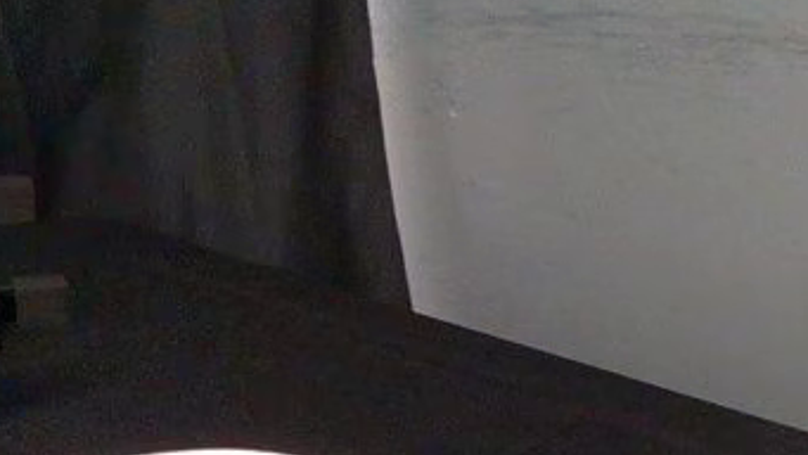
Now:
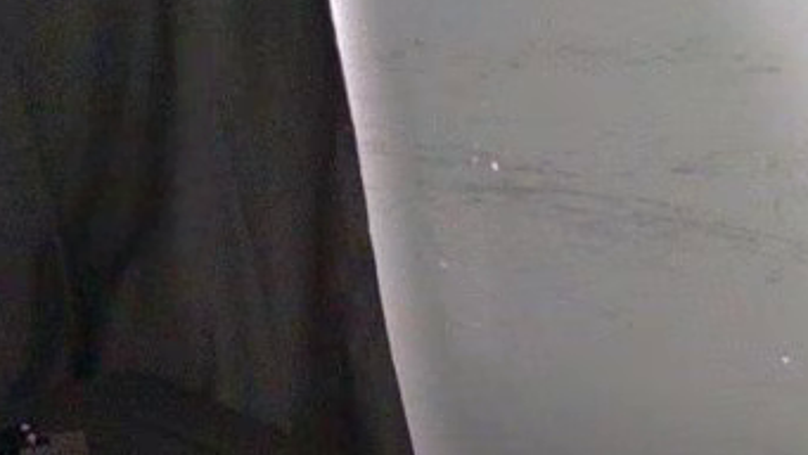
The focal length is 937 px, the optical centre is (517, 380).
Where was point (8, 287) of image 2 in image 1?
out of view
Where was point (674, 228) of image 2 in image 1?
[732, 49]
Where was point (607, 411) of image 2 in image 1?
[640, 275]
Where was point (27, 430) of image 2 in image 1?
out of view
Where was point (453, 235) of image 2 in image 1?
[468, 79]
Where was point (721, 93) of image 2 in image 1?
out of view
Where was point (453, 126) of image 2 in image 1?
out of view
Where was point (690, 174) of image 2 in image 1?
out of view
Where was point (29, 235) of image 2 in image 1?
out of view
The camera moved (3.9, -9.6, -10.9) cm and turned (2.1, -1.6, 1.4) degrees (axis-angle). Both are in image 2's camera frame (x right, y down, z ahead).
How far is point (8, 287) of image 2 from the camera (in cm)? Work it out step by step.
Same point in image 1: out of view, so can't triangulate
Estimated depth ≈ 87.7 cm
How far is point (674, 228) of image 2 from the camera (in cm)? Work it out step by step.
Same point in image 1: (732, 49)
Lens distortion: small
Corrected for the turn = (732, 49) rotated by (-2.1, 1.6, -1.4) degrees = (749, 80)
Parallax in y = 80 - 228 = -148 px
Pixels from centre = 80 - 380 = -300 px
Depth = (focal length * move down - pixels from centre * move ahead) / parallax = (937 * (-9.6) - (-300) * (-10.9)) / (-148) = (-8995.2 - 3270) / (-148) = -12265.2 / (-148) = 82.9 cm
